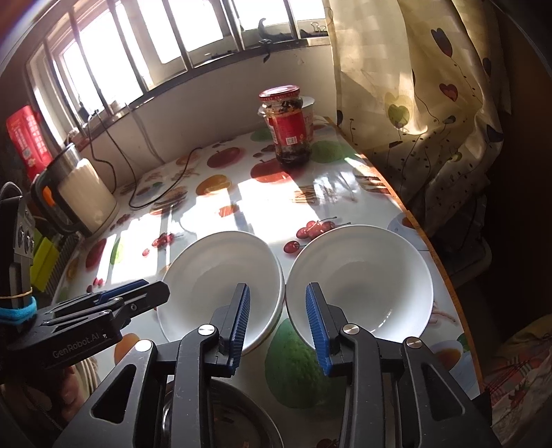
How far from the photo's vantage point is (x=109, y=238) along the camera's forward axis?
1.223 ft

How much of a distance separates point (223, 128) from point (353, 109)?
0.34 metres

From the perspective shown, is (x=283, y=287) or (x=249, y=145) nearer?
(x=283, y=287)

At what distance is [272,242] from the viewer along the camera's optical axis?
0.26 m

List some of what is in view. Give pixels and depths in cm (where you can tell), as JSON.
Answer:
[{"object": "single white bowl", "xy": [362, 275], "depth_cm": 16.9}, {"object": "kettle", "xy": [79, 192]}, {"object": "black cable", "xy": [157, 199]}, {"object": "steel dish", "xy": [224, 414], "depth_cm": 13.5}, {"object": "red-lidded sauce jar", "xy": [288, 127], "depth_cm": 30.0}, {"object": "curtain", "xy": [431, 103], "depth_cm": 28.9}]

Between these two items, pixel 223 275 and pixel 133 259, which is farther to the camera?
pixel 133 259

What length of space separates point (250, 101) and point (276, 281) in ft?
1.63

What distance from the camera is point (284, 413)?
0.13 meters

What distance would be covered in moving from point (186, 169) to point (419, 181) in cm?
53.0

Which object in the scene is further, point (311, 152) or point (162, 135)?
point (162, 135)

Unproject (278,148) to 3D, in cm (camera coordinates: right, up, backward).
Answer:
(0.5, 14.6, -34.1)

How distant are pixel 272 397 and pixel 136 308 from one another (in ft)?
0.44

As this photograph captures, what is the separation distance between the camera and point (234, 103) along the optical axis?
46.4 centimetres

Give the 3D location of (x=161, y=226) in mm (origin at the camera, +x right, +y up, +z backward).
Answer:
(-202, 14, -339)

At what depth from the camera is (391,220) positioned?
0.758 ft

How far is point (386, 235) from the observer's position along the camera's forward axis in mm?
156

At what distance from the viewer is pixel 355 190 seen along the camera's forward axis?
0.28 meters

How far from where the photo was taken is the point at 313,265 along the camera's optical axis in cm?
16.7
